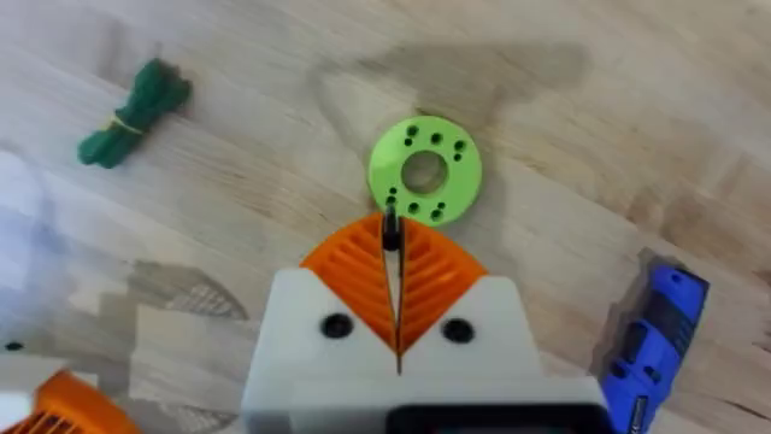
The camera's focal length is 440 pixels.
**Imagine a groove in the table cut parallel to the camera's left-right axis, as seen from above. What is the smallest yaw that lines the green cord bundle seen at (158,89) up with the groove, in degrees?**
42 degrees.

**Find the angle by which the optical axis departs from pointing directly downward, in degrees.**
16 degrees.

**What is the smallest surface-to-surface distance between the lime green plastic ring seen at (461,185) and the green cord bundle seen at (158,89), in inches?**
5.7 inches.

